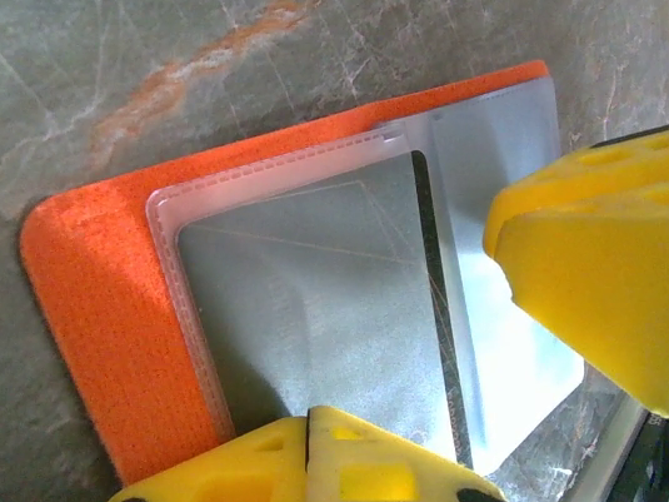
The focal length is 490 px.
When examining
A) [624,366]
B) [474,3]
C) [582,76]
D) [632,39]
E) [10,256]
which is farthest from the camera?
[632,39]

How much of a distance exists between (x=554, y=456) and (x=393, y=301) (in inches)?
5.58

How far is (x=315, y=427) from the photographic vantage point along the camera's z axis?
0.08 meters

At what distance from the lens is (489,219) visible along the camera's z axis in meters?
0.11

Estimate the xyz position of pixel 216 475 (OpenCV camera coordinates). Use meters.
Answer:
(-0.017, 0.032, 0.069)

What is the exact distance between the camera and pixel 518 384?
0.503 ft

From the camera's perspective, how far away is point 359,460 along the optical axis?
0.07 m

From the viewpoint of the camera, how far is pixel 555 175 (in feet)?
0.36

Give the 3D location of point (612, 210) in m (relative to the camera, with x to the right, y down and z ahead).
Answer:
(0.046, -0.007, 0.084)

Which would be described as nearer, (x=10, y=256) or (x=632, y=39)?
(x=10, y=256)

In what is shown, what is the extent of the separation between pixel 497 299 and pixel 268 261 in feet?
0.26

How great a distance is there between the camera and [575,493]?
22.5 cm

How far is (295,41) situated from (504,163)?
0.07m

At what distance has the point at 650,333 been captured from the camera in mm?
80

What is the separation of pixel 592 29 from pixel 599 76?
22mm

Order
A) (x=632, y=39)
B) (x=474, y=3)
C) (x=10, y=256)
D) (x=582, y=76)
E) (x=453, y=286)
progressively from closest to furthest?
(x=10, y=256) < (x=453, y=286) < (x=474, y=3) < (x=582, y=76) < (x=632, y=39)

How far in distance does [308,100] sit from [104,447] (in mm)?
73

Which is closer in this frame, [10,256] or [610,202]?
[10,256]

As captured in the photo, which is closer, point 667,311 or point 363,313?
point 667,311

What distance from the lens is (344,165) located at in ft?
0.33

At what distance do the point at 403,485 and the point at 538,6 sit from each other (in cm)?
18.1

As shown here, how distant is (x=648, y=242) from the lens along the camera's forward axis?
7.7cm

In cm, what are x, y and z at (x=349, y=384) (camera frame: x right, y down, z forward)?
(0.3, 2.8, 10.1)
